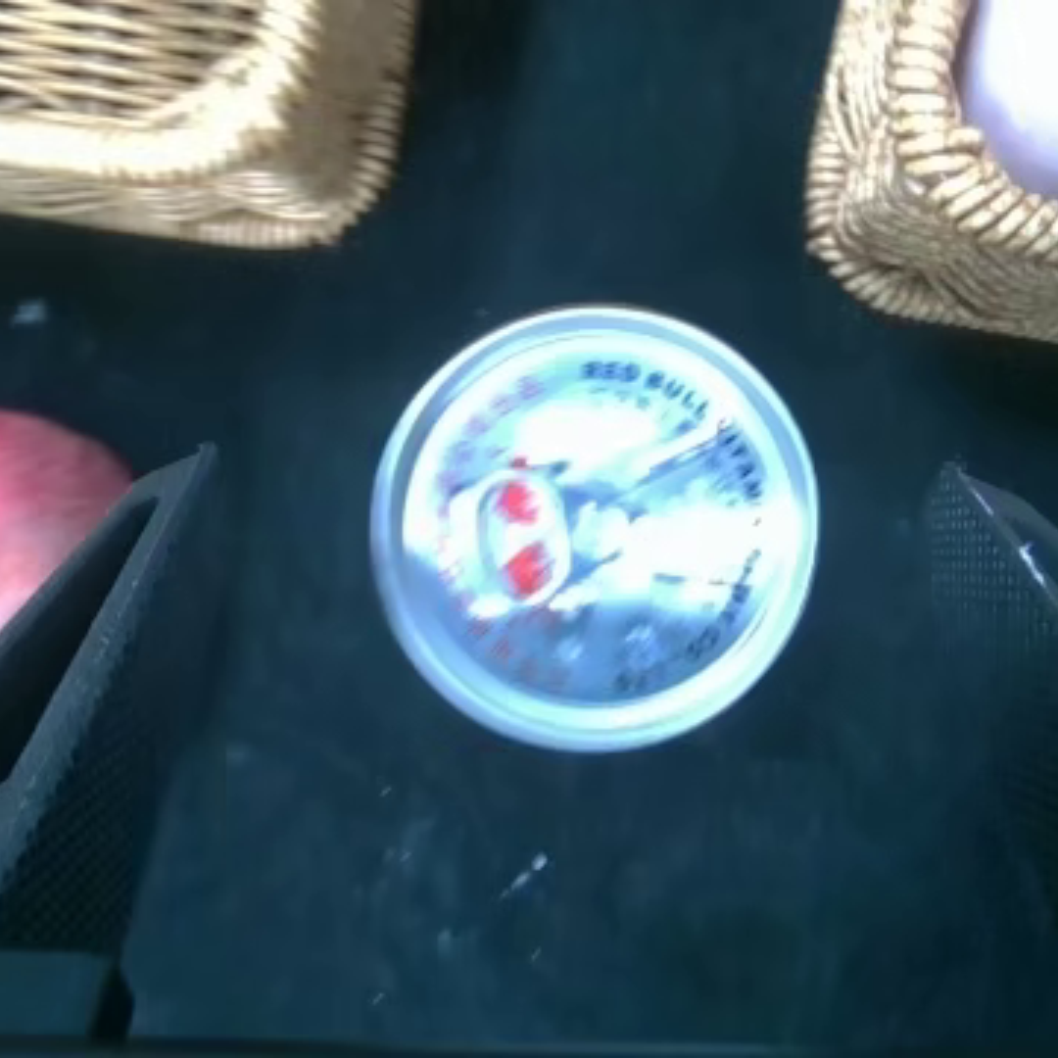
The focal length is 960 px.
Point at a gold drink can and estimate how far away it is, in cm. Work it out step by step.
Location: (595, 530)
Edge pixels: (371, 530), (815, 530)
Size in pixels = 815 - 371 = 444 px
True size ~ 6.0 cm
Distance from the camera = focal length * true size / size in pixels = 960 * 6.0 / 444 = 13.0 cm
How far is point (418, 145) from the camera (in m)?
0.214
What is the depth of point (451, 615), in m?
0.133
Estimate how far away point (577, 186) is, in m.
0.211
